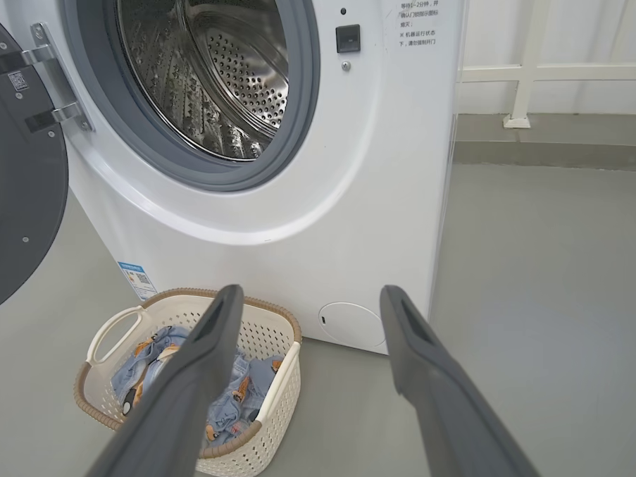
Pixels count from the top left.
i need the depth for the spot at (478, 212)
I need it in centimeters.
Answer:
84.1cm.
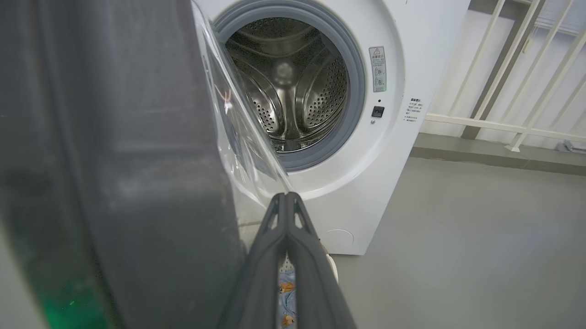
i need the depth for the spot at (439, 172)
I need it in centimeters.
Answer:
114.9cm.
